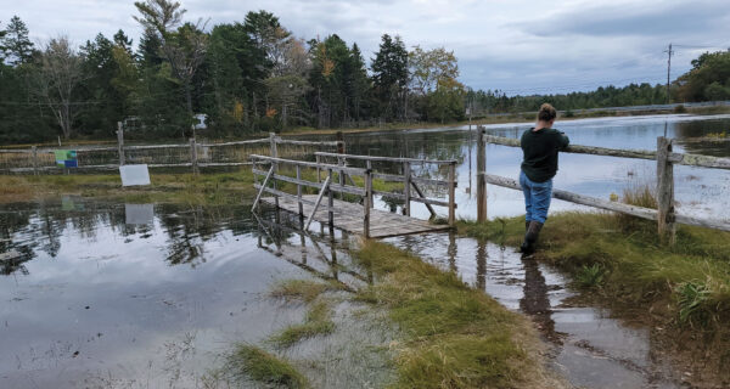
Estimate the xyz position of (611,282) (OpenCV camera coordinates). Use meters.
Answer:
(2.58, 0.92, 5.26)

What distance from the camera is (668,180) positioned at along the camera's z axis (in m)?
5.51

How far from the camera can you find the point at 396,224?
9062 millimetres

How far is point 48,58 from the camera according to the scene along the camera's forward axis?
192ft

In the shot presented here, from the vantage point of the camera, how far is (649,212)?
5.75 m

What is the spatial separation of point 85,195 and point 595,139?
97.7 ft

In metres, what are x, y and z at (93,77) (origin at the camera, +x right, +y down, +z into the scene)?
(-32.36, -13.97, 59.72)

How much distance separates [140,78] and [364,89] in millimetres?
31761

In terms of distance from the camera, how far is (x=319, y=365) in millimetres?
4051

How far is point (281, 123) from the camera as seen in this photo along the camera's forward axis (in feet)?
217

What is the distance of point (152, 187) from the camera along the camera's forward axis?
54.0ft

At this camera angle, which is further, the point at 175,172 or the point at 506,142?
the point at 175,172

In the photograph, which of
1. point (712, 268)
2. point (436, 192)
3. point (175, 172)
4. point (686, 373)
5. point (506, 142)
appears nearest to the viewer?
point (686, 373)

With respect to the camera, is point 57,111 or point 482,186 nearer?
point 482,186

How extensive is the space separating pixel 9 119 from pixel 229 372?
58791mm

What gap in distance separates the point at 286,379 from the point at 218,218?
25.2 feet

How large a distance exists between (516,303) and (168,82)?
53.6 meters

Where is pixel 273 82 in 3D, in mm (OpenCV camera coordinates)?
(-11366, -13925, 62094)

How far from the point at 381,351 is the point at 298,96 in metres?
65.6

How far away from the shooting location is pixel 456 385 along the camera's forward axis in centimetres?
343

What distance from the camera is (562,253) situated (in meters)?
6.22

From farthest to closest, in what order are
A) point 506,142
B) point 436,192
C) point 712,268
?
point 436,192, point 506,142, point 712,268

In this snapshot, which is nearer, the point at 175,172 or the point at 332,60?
the point at 175,172
